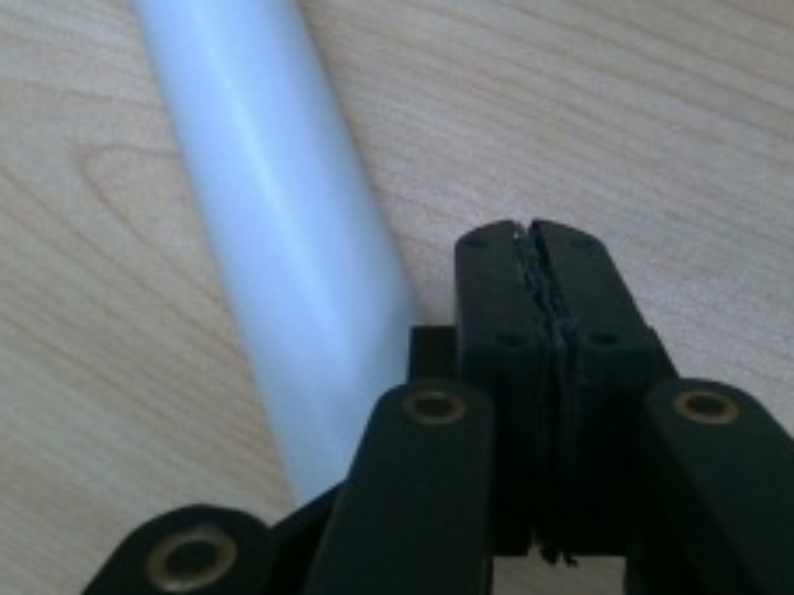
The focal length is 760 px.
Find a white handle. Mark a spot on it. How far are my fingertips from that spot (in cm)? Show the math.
Where the fingertips would meet: pixel (516, 292), depth ≈ 11.2 cm
White handle: pixel (253, 155), depth ≈ 11.6 cm
Ahead = object depth − fingertip depth = 11.6 − 11.2 = 0.4 cm
Right of the fingertips ≈ -4.0 cm
Down from the fingertips ≈ -2.1 cm
Straight-line distance = √(ahead² + right² + down²) = √(0.4² + (-4.0)² + (-2.1)²) = 4.5 cm
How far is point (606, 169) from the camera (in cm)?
12.7
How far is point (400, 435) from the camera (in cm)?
6.8
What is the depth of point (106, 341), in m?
0.125
